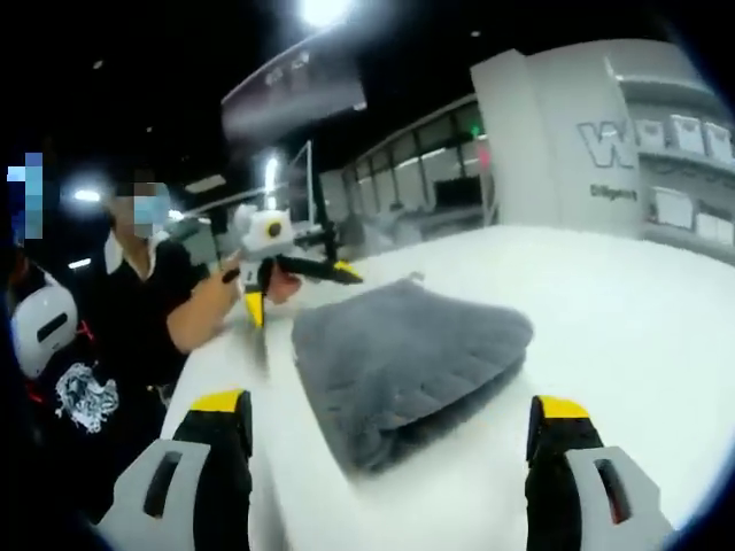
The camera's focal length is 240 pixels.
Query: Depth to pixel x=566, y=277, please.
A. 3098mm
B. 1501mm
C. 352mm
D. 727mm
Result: C
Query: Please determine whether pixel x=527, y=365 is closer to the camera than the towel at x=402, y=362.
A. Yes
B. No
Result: B
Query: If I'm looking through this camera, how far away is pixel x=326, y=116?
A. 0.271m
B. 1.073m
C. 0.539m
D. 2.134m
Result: C
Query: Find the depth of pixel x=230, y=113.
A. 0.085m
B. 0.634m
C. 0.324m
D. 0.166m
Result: B
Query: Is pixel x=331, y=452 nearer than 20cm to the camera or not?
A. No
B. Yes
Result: B
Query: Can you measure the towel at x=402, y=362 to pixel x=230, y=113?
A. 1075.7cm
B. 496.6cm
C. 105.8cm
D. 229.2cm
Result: C
